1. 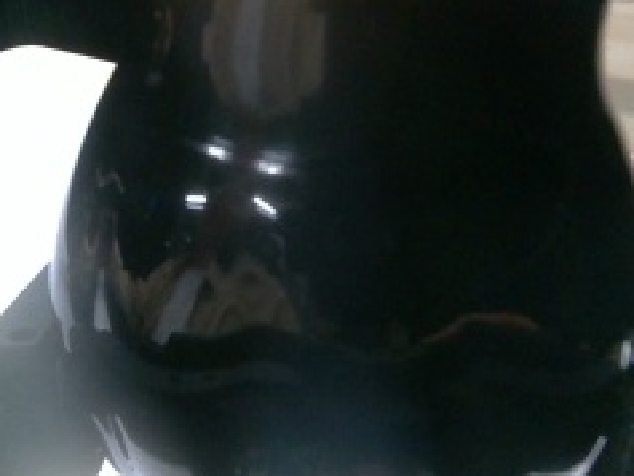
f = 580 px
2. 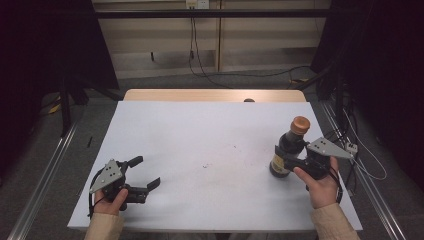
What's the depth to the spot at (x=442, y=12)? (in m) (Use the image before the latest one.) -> 0.048
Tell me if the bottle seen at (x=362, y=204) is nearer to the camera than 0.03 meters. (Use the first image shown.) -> no
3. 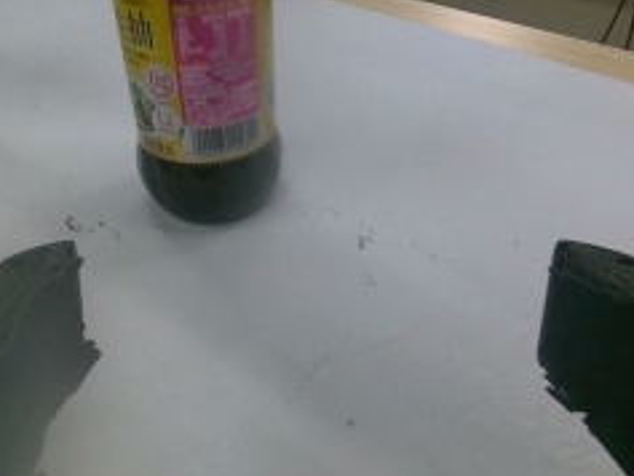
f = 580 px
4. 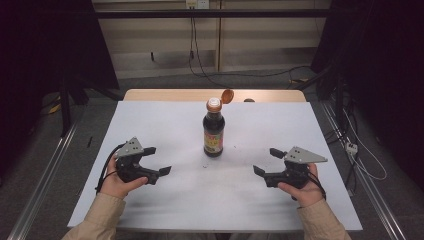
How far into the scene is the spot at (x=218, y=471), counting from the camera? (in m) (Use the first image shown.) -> 0.059
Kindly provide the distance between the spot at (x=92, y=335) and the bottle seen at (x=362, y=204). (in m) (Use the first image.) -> 0.034
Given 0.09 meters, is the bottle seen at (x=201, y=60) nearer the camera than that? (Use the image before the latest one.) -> no
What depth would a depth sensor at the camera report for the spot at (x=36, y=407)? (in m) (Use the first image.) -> 0.069
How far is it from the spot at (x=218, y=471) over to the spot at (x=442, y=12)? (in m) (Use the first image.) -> 0.048
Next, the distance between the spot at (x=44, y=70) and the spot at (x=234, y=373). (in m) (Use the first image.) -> 0.607
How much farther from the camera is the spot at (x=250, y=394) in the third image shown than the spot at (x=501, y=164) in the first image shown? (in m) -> 0.143
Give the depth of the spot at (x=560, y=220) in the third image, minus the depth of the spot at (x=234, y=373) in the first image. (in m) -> 0.221
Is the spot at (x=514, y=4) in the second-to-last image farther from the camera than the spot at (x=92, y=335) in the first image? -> yes
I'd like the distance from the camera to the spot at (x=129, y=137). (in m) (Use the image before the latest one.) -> 0.325
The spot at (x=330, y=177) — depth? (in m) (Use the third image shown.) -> 0.298
